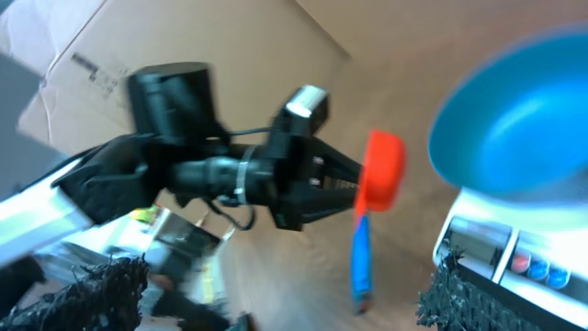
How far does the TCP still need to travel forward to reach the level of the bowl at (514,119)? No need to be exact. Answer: approx. 25 centimeters
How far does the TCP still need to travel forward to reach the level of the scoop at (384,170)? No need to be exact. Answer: approx. 12 centimeters
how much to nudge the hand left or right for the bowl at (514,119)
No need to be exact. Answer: right 24 centimeters
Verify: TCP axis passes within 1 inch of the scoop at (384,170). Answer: no
